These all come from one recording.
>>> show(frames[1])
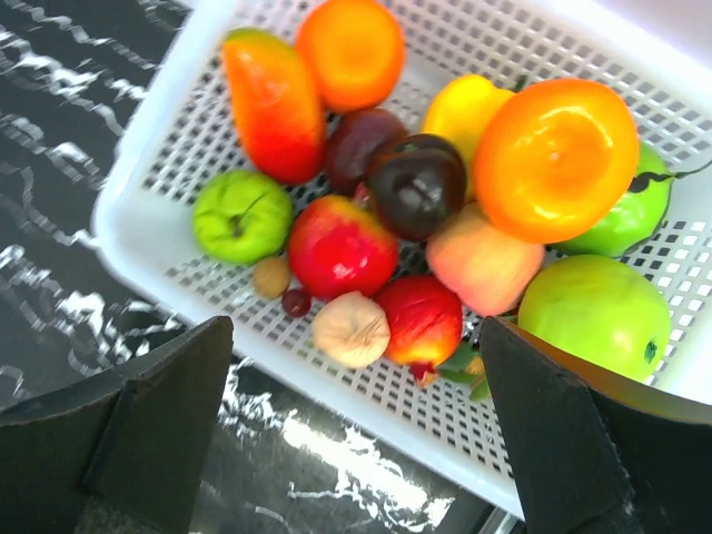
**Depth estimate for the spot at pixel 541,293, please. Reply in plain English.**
About 26 cm.

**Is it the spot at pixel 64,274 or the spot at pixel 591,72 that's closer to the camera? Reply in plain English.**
The spot at pixel 591,72, I think.

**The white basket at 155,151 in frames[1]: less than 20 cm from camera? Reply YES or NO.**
NO

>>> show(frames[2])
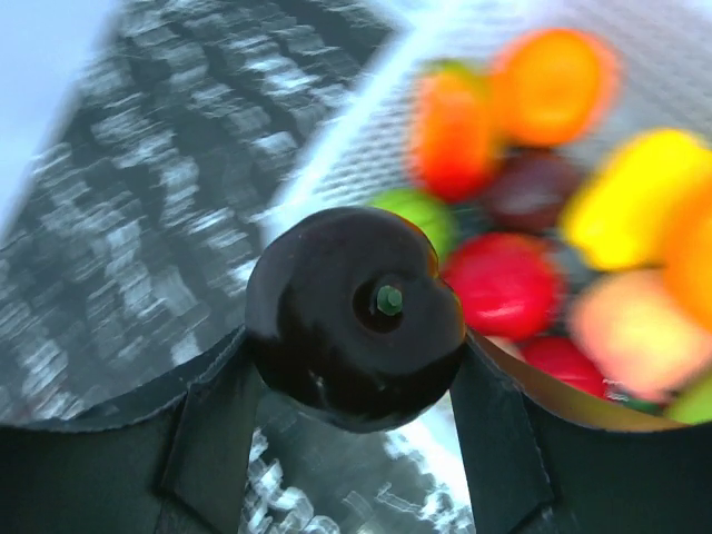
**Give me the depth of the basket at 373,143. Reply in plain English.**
About 29 cm.

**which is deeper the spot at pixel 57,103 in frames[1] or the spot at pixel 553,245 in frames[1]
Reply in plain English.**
The spot at pixel 57,103 in frames[1] is farther.

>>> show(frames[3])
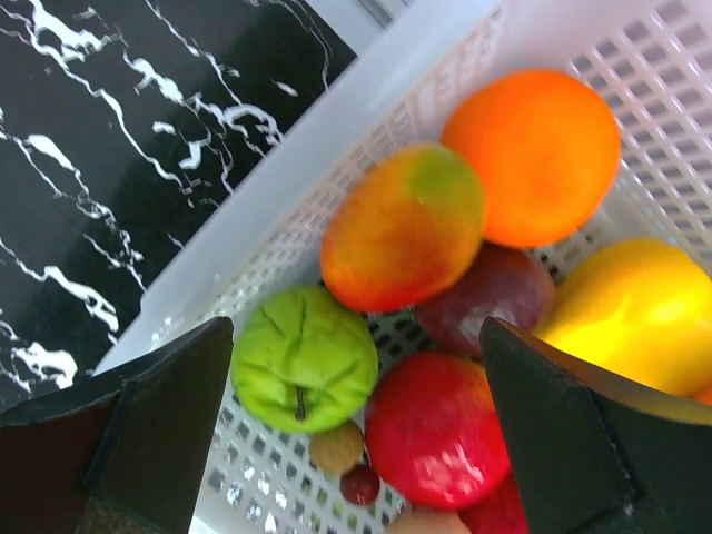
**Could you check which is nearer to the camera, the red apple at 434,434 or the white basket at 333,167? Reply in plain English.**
The white basket, it seems.

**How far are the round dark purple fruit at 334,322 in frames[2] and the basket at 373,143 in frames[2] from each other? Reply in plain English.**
roughly 21 cm

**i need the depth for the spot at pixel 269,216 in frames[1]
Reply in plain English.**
The spot at pixel 269,216 in frames[1] sits about 28 cm away.

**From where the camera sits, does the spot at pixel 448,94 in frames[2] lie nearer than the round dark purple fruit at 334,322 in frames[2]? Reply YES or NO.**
NO

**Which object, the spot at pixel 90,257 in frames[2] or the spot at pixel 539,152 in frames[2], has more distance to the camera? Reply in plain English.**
The spot at pixel 90,257 in frames[2] is further away.

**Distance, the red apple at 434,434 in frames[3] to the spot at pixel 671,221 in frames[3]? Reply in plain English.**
Close to 15 cm.

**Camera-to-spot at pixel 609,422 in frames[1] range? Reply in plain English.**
7 cm.

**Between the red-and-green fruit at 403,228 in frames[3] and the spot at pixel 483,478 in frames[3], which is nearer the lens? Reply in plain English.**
That's the red-and-green fruit at 403,228 in frames[3].

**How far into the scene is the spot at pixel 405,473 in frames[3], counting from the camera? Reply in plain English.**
About 19 cm.

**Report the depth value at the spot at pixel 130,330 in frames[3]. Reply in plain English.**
I'd say 15 cm.

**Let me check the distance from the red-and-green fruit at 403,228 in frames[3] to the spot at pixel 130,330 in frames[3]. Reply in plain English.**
Just about 10 cm.

